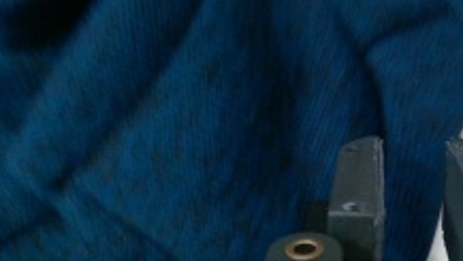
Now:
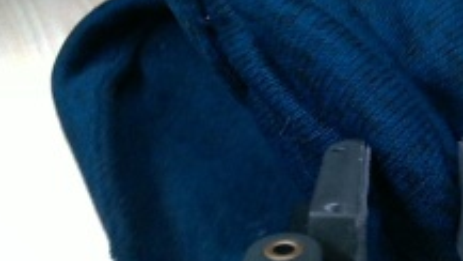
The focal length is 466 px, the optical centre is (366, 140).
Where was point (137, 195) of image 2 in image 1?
out of view
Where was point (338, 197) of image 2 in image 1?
on the gripper
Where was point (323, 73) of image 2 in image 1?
moved
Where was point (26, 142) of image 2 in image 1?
out of view
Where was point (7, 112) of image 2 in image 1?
out of view
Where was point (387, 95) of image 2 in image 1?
moved
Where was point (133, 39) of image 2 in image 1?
out of view
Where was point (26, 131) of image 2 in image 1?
out of view
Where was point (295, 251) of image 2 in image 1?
on the gripper
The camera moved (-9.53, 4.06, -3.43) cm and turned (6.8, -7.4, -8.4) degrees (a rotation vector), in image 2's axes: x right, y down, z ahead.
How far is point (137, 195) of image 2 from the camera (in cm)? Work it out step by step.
In image 1: out of view, so can't triangulate
Estimated depth ≈ 16.4 cm
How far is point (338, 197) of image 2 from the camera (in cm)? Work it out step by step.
In image 1: it moves with the camera, so can't triangulate
Estimated depth ≈ 7.6 cm
